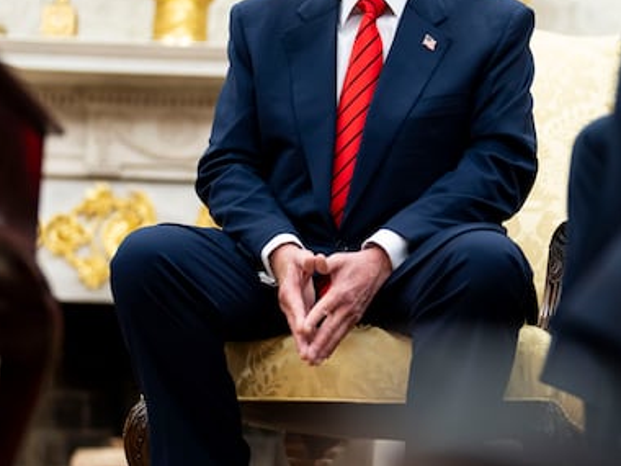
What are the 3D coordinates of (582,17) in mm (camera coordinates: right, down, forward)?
(846, -671, 4455)

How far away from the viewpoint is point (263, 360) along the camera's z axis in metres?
2.28

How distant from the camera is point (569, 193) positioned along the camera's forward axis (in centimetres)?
138

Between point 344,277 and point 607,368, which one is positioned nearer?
point 607,368

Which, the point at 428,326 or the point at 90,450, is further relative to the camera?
the point at 90,450

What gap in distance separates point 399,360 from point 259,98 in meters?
0.55

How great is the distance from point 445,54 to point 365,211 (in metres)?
0.31

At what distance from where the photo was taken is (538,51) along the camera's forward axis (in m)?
3.03

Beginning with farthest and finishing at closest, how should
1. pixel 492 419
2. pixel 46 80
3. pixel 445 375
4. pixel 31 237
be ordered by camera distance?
1. pixel 46 80
2. pixel 445 375
3. pixel 31 237
4. pixel 492 419

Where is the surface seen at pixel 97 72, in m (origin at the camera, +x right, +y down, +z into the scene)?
(-0.62, -0.47, 4.26)

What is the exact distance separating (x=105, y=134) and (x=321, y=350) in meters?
2.40

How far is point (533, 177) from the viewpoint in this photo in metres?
2.36

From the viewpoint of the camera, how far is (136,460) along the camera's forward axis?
2.87 m

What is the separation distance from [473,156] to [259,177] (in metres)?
0.37

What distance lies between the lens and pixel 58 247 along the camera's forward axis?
4.34 metres

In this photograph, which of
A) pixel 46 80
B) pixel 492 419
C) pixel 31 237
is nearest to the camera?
pixel 492 419

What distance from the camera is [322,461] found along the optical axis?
309cm

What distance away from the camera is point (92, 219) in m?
4.36

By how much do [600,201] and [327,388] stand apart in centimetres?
101

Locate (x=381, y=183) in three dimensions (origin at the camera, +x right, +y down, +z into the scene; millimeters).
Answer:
(115, -79, 2336)

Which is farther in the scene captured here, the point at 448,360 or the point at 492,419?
the point at 448,360

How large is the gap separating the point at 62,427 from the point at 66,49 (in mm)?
1213

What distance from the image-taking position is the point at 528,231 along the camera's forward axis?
2.85 metres
